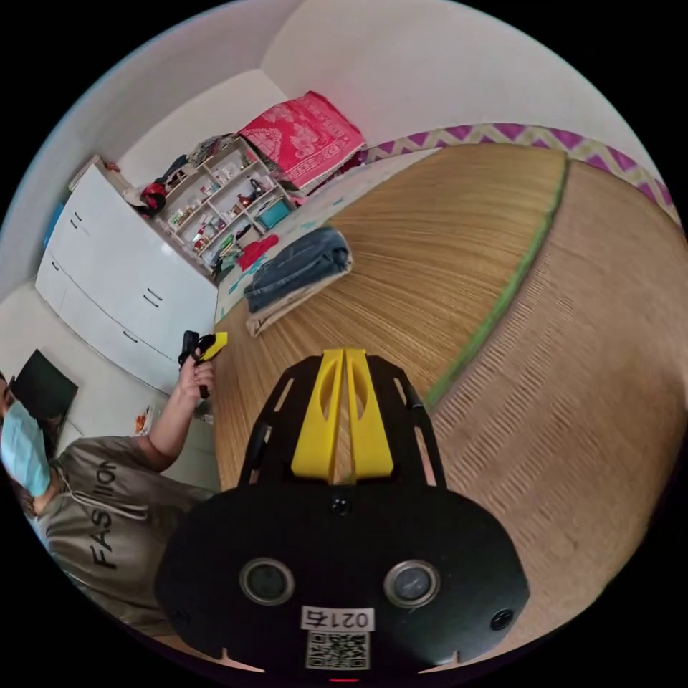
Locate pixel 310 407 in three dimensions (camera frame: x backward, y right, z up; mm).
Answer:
(-81, -15, -24)

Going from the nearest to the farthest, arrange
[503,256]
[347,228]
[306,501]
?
1. [306,501]
2. [503,256]
3. [347,228]

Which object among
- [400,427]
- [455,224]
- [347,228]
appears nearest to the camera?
[400,427]

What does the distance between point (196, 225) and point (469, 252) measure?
2720mm

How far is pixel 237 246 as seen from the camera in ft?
6.525

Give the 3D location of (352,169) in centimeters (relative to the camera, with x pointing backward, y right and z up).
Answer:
(-178.2, 5.7, 204.6)

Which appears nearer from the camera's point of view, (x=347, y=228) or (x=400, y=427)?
(x=400, y=427)

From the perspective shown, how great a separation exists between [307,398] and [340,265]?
0.519 m

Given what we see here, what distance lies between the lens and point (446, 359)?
28.7 cm

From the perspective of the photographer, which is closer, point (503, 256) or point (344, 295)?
point (503, 256)

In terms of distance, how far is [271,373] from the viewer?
19.25 inches

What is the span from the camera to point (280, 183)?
5.807 ft

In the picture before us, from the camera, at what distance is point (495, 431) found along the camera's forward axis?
0.206m

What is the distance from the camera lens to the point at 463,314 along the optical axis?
0.313 m

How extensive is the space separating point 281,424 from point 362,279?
48.2 cm

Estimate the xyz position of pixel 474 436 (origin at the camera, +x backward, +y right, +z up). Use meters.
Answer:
(-0.217, 0.164, -0.112)

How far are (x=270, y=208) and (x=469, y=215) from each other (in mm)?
2308

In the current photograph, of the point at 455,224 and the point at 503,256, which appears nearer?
the point at 503,256

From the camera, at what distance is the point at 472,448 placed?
0.210 m

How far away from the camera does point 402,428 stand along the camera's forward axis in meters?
0.072

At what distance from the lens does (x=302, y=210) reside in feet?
5.455

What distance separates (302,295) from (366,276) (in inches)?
7.87

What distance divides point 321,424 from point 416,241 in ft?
1.843
